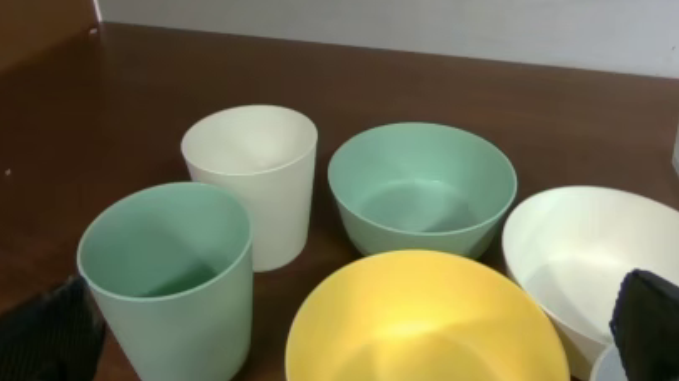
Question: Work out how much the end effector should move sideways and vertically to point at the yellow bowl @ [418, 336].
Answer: 0.030 m right, 0.161 m down

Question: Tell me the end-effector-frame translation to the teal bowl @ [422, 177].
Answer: 0.044 m right, 0.152 m down, 0.275 m forward

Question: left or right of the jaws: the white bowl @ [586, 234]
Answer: right

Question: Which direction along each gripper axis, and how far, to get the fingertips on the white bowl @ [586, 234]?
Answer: 0.141 m right, 0.147 m down, 0.202 m forward

